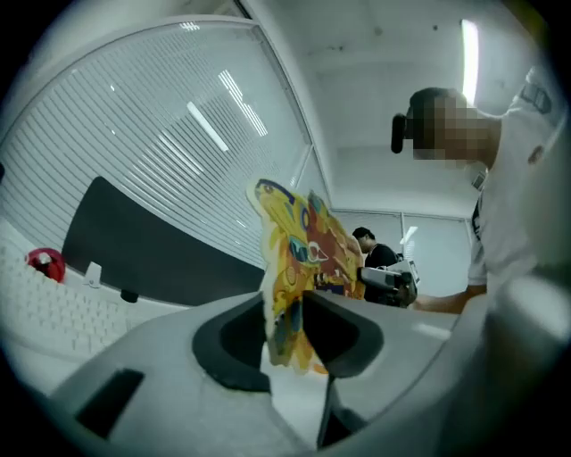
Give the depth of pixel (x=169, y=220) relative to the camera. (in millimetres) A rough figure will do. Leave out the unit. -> 366
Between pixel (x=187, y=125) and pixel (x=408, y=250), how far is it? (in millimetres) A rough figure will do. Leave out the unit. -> 2526
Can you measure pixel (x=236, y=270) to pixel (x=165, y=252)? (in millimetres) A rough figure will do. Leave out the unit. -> 319
